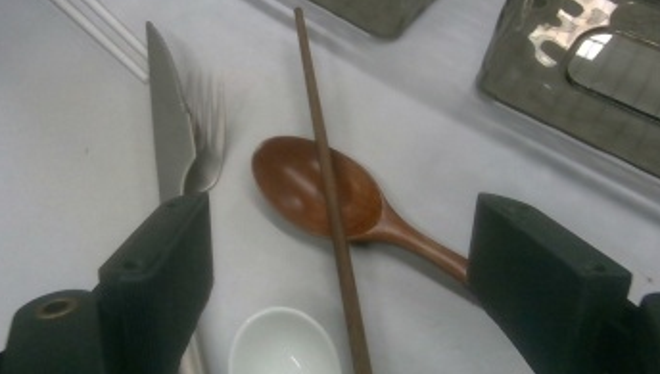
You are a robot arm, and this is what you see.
Query: dist pixel x=411, y=60 to pixel x=486, y=162 (mm)? Just the number.
Result: 72
Query: dist pixel x=659, y=311 to pixel x=639, y=323 (mm)? Just the number.
Result: 3
Query: dist pixel x=407, y=346 to pixel x=319, y=96 (mm)? Just the number.
Result: 133
Query: Give the depth of pixel x=639, y=323 relative to the camera. In mm, please. Just the number.
Result: 65
Query: How far away does pixel x=319, y=96 sit from the point where this was shot (mm)? Just the number.
Result: 228
